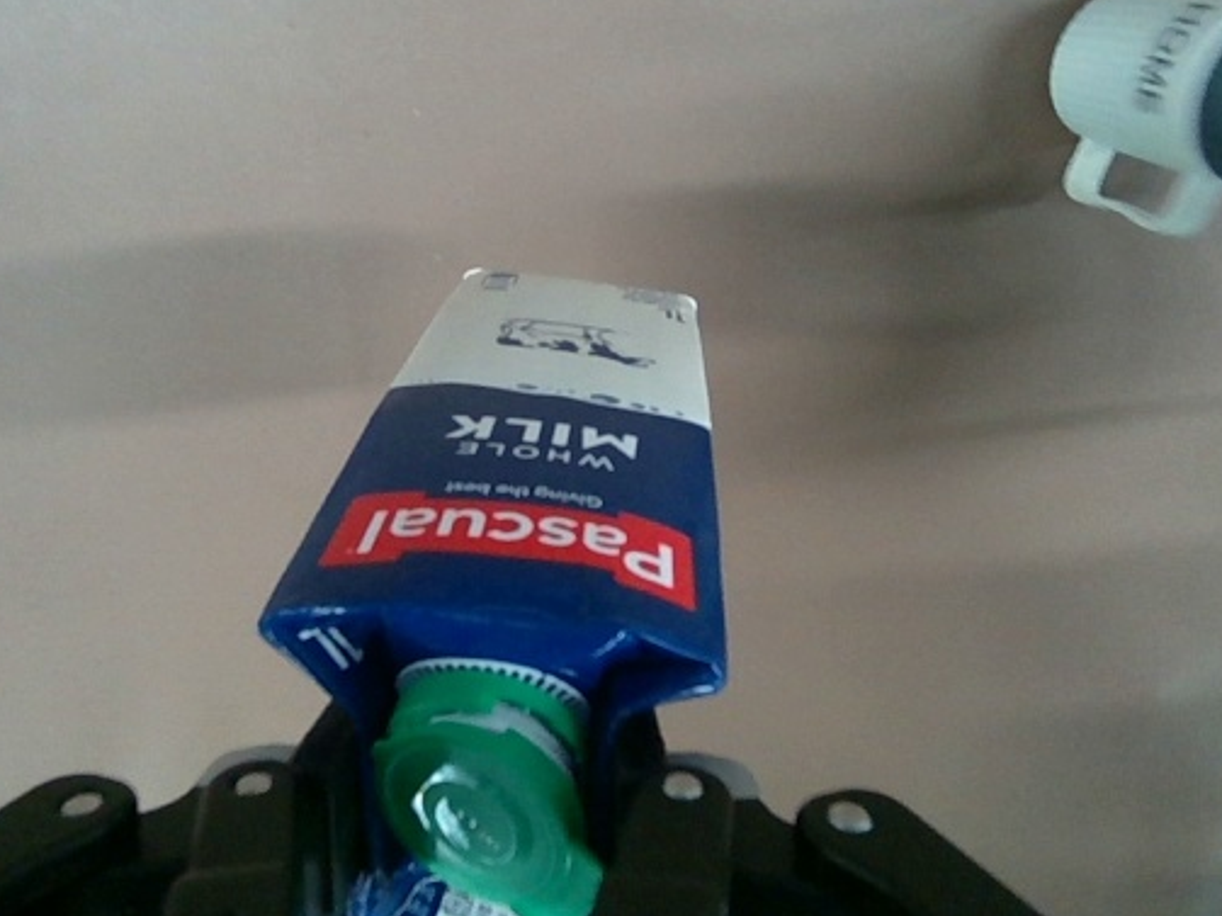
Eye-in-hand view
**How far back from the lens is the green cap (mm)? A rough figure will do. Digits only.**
121

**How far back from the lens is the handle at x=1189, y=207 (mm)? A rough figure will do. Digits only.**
397

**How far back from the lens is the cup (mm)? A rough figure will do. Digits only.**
369

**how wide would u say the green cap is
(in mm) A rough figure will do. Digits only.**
26

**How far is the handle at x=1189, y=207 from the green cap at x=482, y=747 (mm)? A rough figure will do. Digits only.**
411

